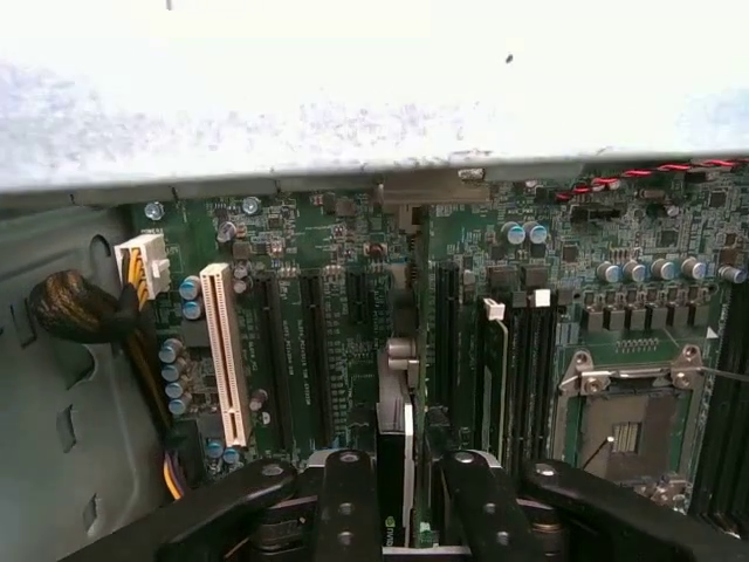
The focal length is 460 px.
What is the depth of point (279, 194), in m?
0.20
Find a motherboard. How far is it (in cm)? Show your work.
Pixel: (306, 319)
Edge pixels: (163, 383), (724, 330)
Apparent span = sqrt((724 - 163)**2 + (383 - 330)**2) = 563 px
True span ~ 27.5 cm
Depth = focal length * true span / apparent span = 460 * 27.5 / 563 = 22.5 cm
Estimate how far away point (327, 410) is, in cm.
22.1
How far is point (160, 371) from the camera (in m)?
0.21
